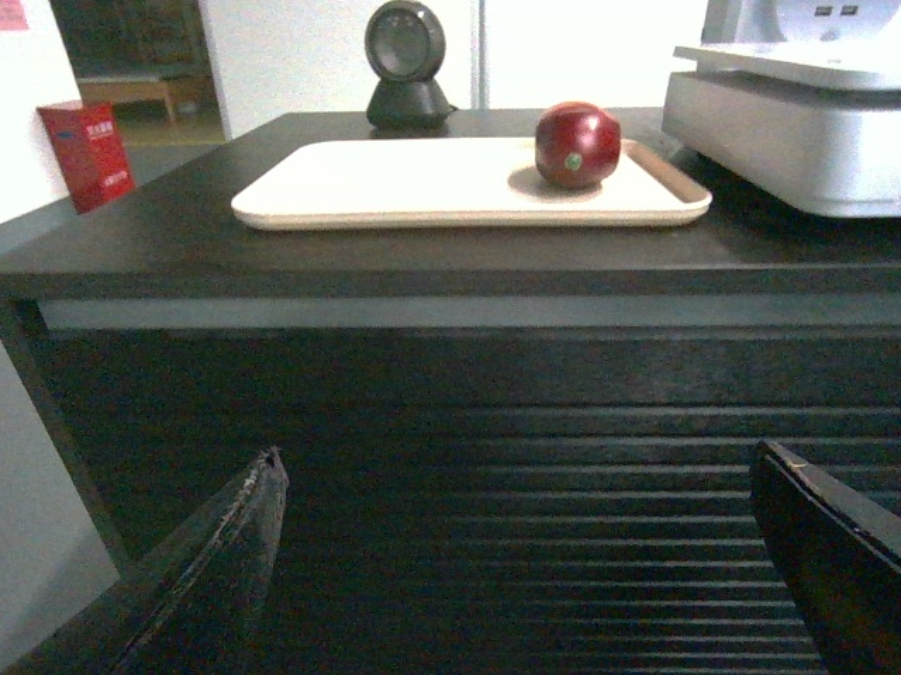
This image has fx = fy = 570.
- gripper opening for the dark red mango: 5.8 cm
